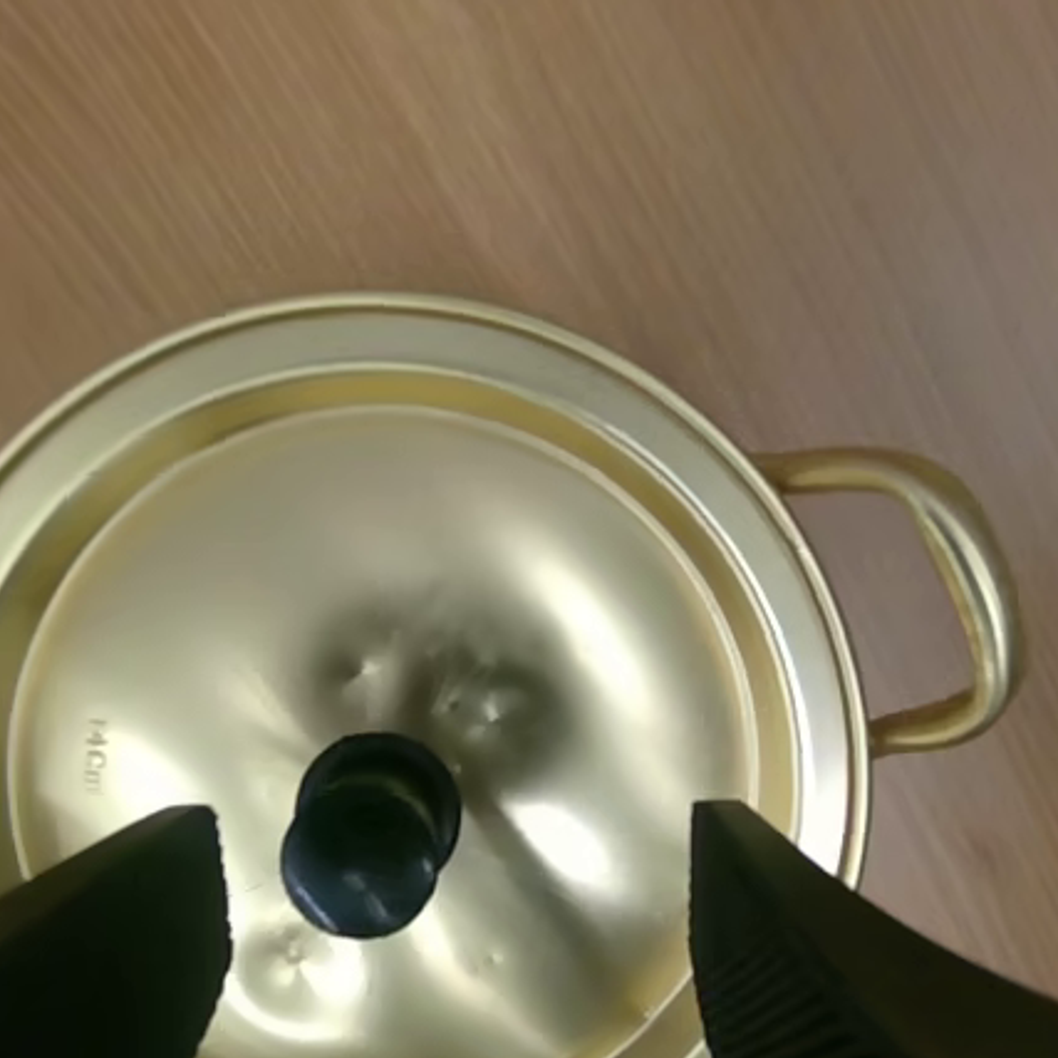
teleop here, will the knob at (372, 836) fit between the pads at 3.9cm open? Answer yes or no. yes
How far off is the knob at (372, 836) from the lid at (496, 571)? about 49mm
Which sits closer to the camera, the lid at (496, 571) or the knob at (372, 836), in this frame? the knob
